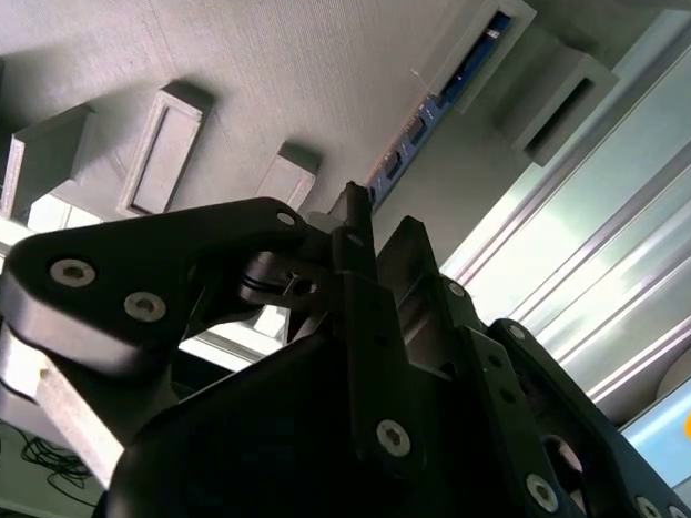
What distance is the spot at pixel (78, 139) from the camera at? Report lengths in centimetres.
17.2

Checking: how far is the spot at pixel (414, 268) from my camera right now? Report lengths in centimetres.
13.3

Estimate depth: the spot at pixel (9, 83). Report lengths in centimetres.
16.5

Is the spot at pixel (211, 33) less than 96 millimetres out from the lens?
no

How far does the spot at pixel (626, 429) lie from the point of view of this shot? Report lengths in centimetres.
23.4

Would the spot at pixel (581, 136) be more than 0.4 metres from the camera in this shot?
no

